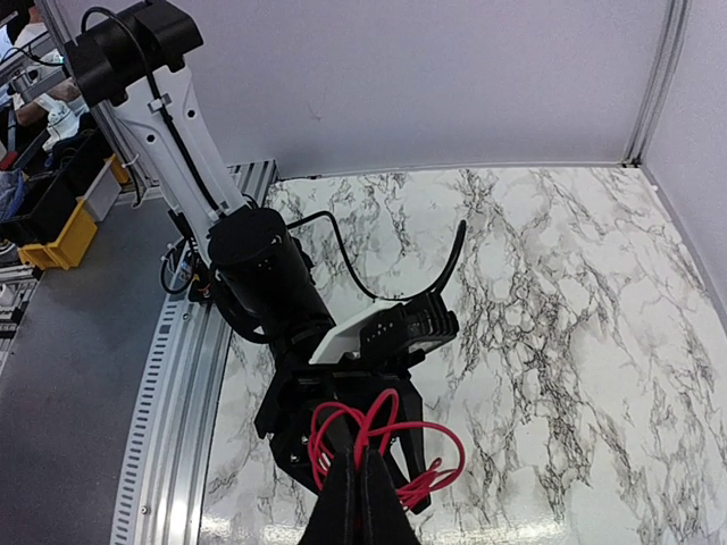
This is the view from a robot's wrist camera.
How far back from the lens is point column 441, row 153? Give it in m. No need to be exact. Looks like 0.70 metres.
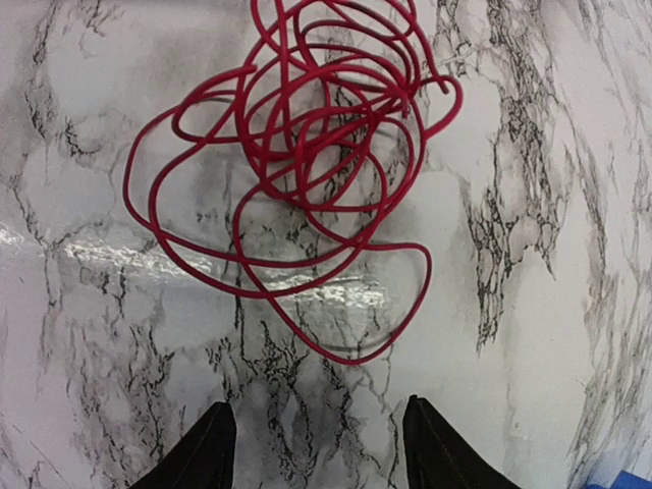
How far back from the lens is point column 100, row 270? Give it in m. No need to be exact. Looks like 0.10 metres.
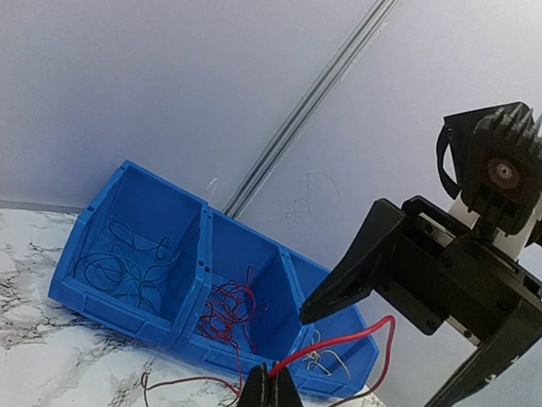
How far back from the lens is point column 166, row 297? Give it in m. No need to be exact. Looks like 0.40 metres.
